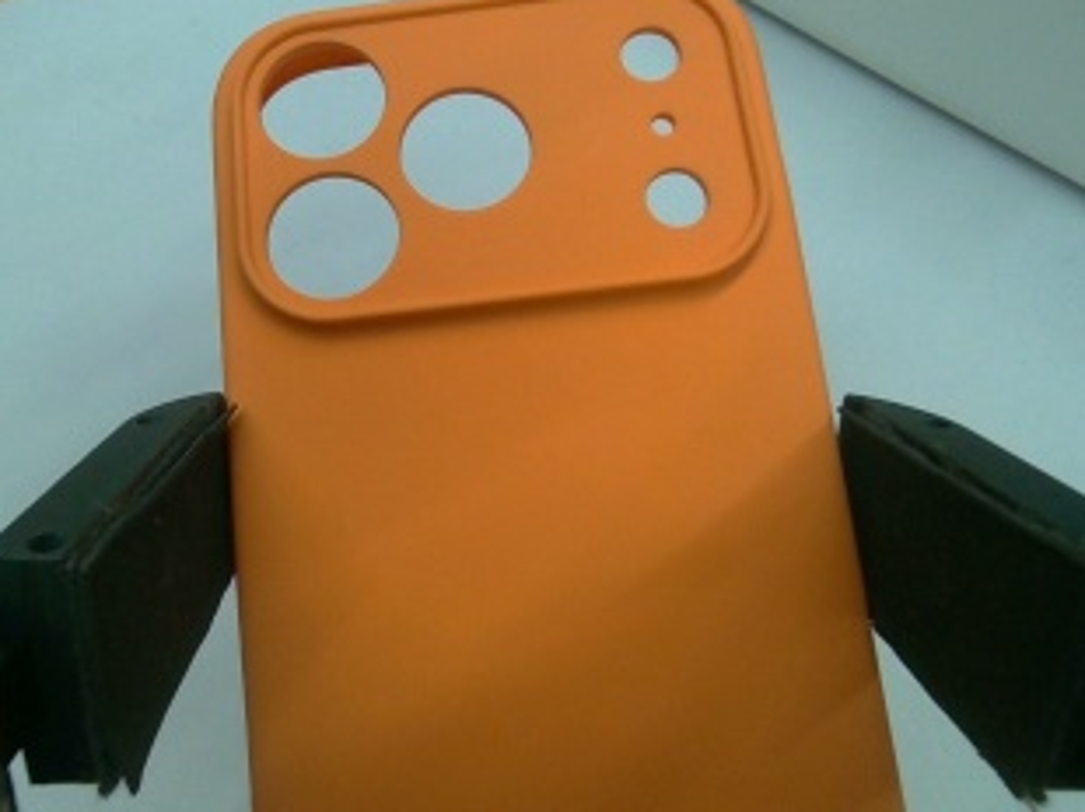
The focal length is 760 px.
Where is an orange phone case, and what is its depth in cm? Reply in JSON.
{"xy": [558, 628], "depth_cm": 8.2}
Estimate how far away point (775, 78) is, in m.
0.30
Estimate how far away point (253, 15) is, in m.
0.32
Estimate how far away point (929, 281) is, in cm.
25.0
